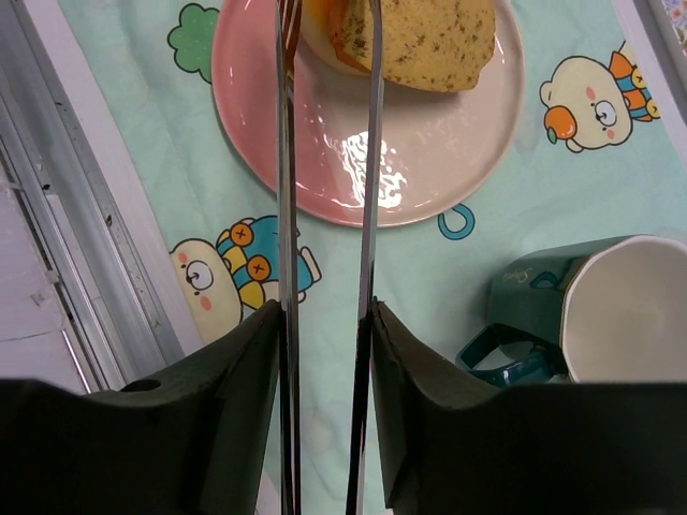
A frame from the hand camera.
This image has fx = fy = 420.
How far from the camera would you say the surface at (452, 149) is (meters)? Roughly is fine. ~0.29 m.
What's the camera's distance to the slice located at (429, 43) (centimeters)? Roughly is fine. ~24 cm.
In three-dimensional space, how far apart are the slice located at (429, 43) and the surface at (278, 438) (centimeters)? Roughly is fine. ~26 cm.
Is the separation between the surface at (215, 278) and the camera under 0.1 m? No.
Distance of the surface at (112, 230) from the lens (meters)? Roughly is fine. ~0.27 m.
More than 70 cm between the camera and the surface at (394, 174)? No.
